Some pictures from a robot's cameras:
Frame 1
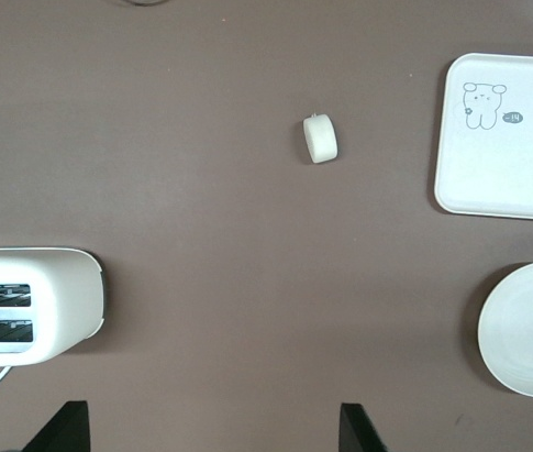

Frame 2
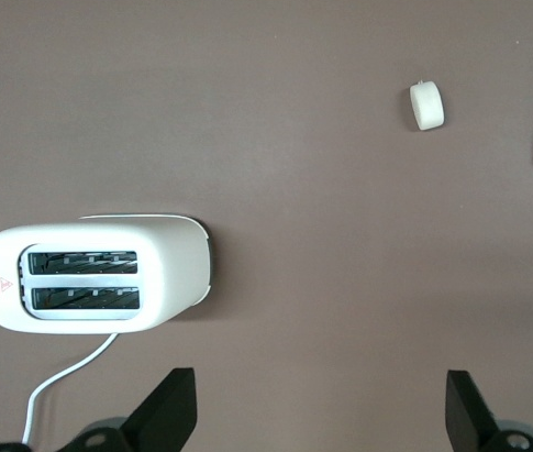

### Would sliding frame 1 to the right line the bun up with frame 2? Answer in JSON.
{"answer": "yes"}

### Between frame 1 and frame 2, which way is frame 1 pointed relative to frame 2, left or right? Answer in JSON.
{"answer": "right"}

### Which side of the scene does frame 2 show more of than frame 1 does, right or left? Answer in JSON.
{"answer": "left"}

